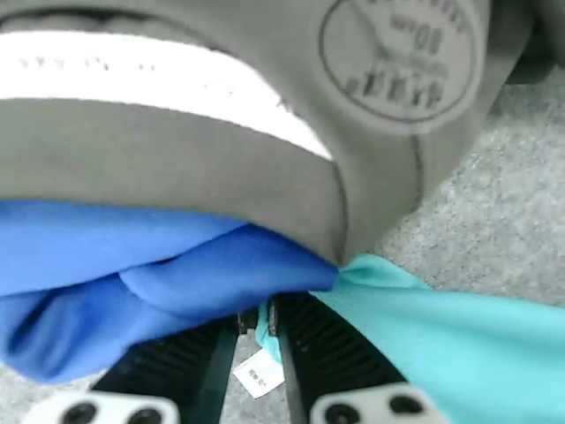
- depth reading for the point at (205,44): 6.5 centimetres
- 3D dist the point at (89,262) to the point at (167,291): 1.8 centimetres
- the point at (514,232)–the point at (417,314) distance: 4.4 centimetres
- the point at (417,314) observed depth: 13.7 centimetres
- sensor-to-point at (89,262) distance: 8.7 centimetres
- farther one between the point at (91,365) and the point at (514,232): The point at (514,232)
